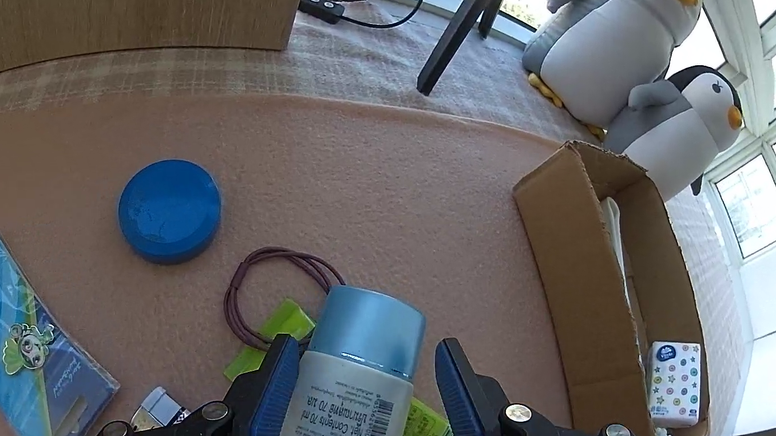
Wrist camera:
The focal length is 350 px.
[request] To bring the camera into contact with one of the power strip or the blue cap at <372, 329>, which needs less travel?
[reply] The blue cap
[request] If the blue cap at <372, 329> gets picked up only if it is not farther from the camera than the power strip, does the blue cap at <372, 329> get picked up?
[reply] Yes
